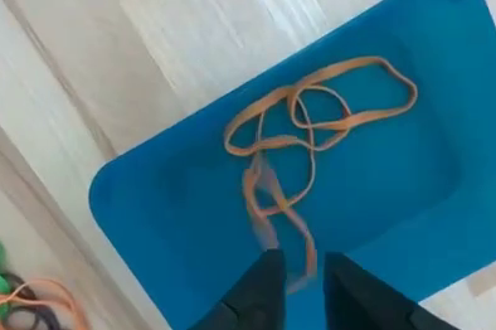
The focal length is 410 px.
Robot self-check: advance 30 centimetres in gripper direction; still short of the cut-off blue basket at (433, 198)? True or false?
false
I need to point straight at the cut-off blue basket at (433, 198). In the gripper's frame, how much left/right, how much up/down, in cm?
right 8.8 and down 3.2
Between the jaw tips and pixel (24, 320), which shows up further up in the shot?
the jaw tips
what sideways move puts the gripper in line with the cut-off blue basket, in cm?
right 8.8
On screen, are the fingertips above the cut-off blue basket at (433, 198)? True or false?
false
